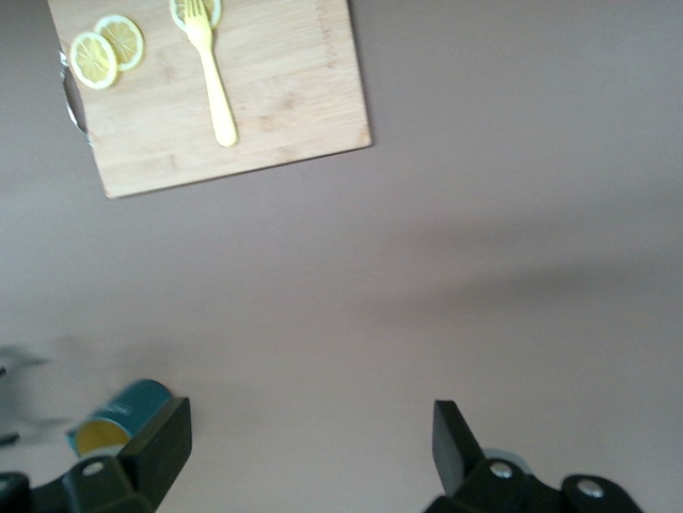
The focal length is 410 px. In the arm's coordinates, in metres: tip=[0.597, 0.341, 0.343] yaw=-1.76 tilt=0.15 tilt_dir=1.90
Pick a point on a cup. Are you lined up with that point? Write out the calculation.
Cup: at (117, 417)
Where the gripper would land: (370, 252)
Offset right in the image ≈ -0.301 m
Offset up in the image ≈ -0.190 m
Image right, in the arm's axes = (cos(yaw), sin(yaw)) = (cos(-1.76), sin(-1.76)) = (-0.188, -0.982)
Image up, in the arm's axes = (-sin(yaw), cos(yaw)) = (0.982, -0.188)
Move = offset right * image right + offset up * image up = -0.301 * (-0.188, -0.982) + (-0.190) * (0.982, -0.188) = (-0.130, 0.331) m
New position = tip + move = (0.597, 0.341) + (-0.130, 0.331) = (0.467, 0.672) m
Distance to move = sqrt((-0.130)^2 + 0.331^2) = 0.356 m
Lined up (within 0.02 m)? 0.356 >= 0.02, so no
